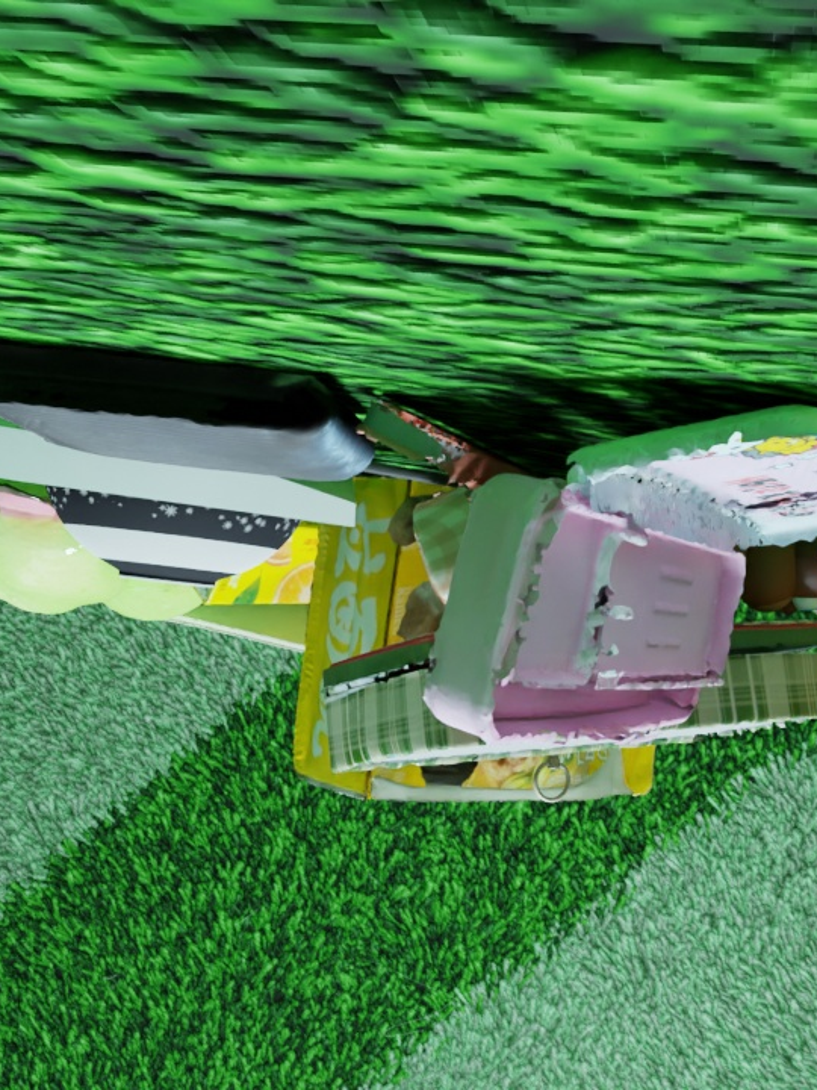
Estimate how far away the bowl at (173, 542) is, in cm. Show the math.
Edges: (48, 492), (297, 526)
Physical span ≈ 11.4 cm
Span in the image = √((297 - 48)² + (526 - 492)²) = 251 px
Focal length ≈ 1390 px
Depth = focal length · physical span / span in the image = 1390 · 11.4 / 251 = 63.1 cm
